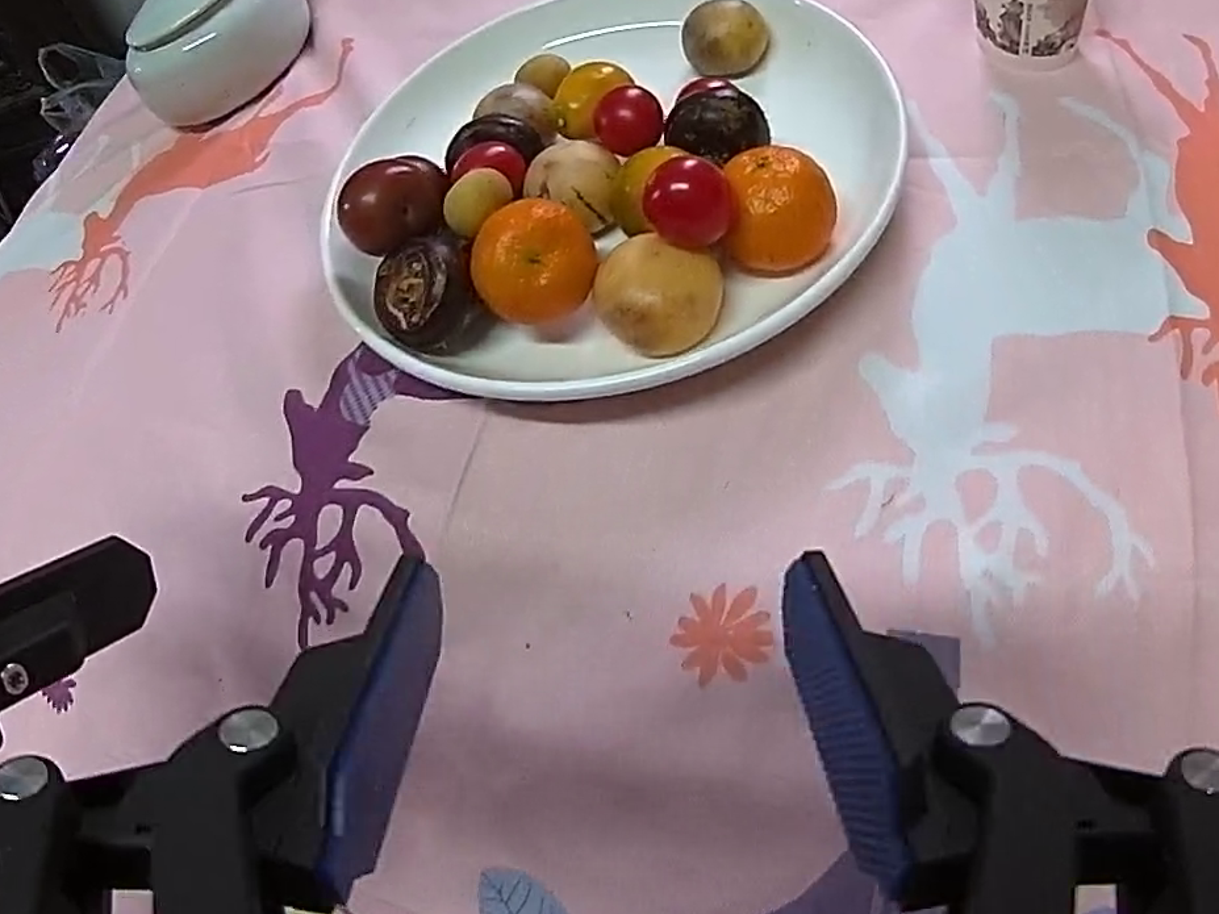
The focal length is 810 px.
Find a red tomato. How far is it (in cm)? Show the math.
Location: (688, 200)
Endpoints: (655, 168), (723, 236)
Size in the image = √((723 − 655)² + (236 − 168)²) = 96 px
True size ≈ 3.2 cm
Distance from the camera = focal length × true size / size in the image = 810 × 3.2 / 96 = 27.0 cm
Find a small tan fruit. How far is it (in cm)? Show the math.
Location: (659, 296)
Endpoints: (598, 276), (718, 318)
Size in the image = √((718 − 598)² + (318 − 276)²) = 127 px
True size ≈ 4.4 cm
Distance from the camera = focal length × true size / size in the image = 810 × 4.4 / 127 = 28.1 cm
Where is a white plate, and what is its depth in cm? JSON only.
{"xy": [826, 88], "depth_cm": 34.6}
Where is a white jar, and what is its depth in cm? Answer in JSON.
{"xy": [228, 23], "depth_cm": 45.1}
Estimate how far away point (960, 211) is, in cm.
30.2
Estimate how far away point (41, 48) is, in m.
1.119
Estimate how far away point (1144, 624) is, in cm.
20.2
